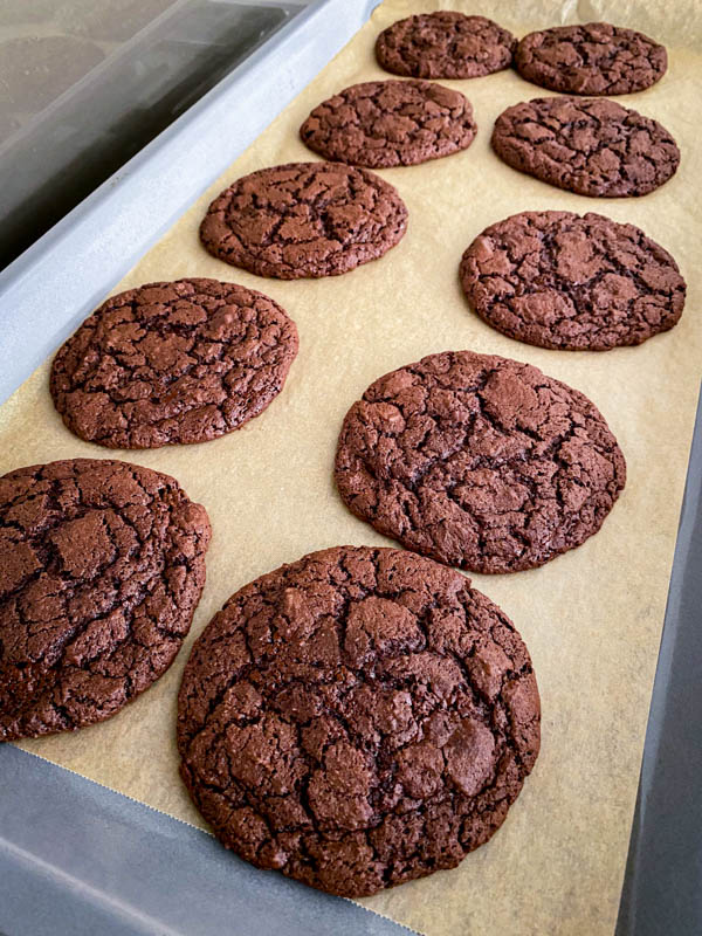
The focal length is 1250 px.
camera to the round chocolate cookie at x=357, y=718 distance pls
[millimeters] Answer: I'd say 304 mm.
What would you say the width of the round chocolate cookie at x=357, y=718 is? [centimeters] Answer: Something like 8.8 cm.
